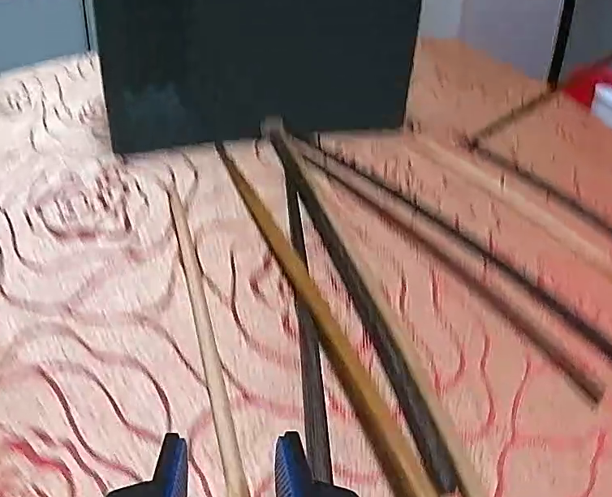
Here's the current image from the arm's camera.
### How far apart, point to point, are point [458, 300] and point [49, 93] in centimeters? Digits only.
39

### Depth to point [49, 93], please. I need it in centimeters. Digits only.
41

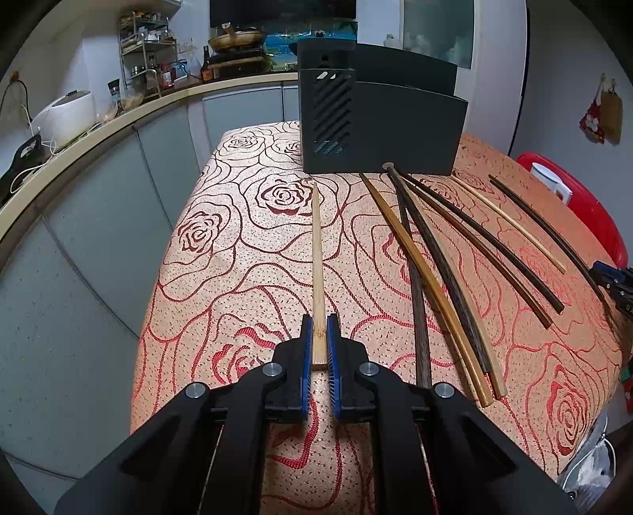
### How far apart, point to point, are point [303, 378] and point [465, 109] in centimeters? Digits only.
33

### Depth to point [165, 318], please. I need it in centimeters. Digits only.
14

